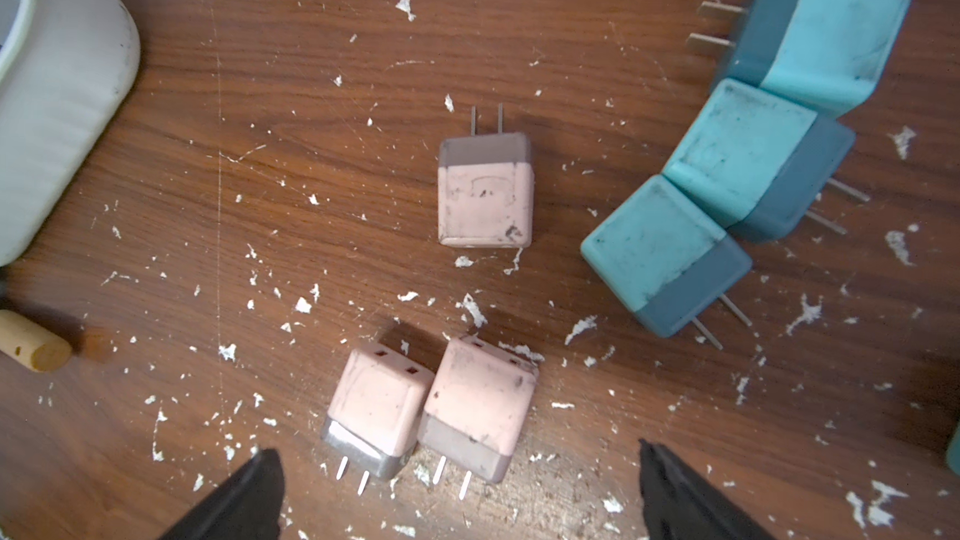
Input: is the gripper right of the teal plug at column 817, row 24
Output: No.
Input: What's the forward offset of the teal plug at column 817, row 24 from the fingertips along the tool axis? Tell me briefly.
Output: 0.089 m forward.
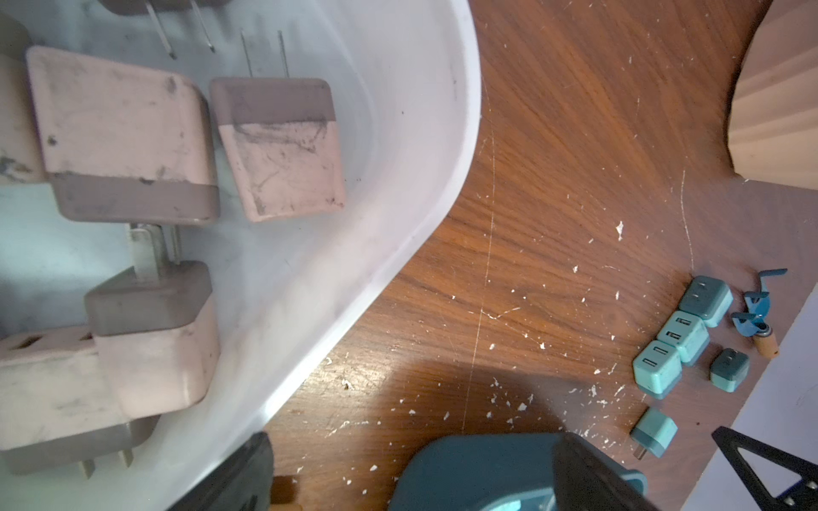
Input: is the gripper right of the teal plug at column 657, row 364
Output: No.
Input: What's the forward offset of the teal plug at column 657, row 364 from the fingertips along the tool axis? Tell me briefly.
Output: 0.163 m forward.
